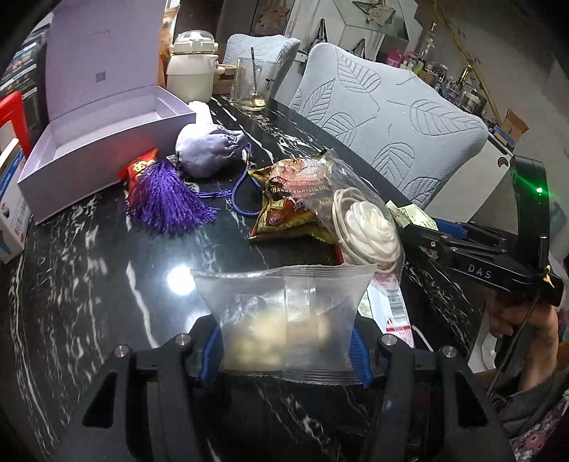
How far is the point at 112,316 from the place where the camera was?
10.8 centimetres

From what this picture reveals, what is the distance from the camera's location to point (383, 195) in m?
0.284

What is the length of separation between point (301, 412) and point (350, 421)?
0.036m

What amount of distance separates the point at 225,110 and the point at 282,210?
32.3 centimetres

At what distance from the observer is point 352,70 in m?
0.373

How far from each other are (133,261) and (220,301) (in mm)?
99

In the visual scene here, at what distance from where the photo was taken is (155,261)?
144mm

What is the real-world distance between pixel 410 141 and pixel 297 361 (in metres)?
0.411

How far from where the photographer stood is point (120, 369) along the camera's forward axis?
5.2 cm

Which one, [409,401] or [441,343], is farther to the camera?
[441,343]

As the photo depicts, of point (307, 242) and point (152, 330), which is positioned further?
point (307, 242)

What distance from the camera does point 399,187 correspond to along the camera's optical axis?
354 millimetres

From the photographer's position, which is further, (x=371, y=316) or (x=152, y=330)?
(x=371, y=316)

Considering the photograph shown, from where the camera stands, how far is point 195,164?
0.651ft

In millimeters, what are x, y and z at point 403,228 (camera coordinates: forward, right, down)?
(199, 122, -13)

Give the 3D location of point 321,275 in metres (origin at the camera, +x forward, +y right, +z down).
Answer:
(0.103, 0.018, 0.017)

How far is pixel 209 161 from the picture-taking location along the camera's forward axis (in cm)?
20.2

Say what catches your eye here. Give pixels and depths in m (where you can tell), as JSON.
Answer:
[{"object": "purple tassel", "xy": [167, 206], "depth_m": 0.158}, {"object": "open lavender box", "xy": [96, 142]}, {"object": "lilac drawstring pouch", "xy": [210, 153], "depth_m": 0.199}, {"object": "clear zip bag", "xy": [285, 316]}, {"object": "red-and-gold snack packet", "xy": [288, 210], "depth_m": 0.165}]
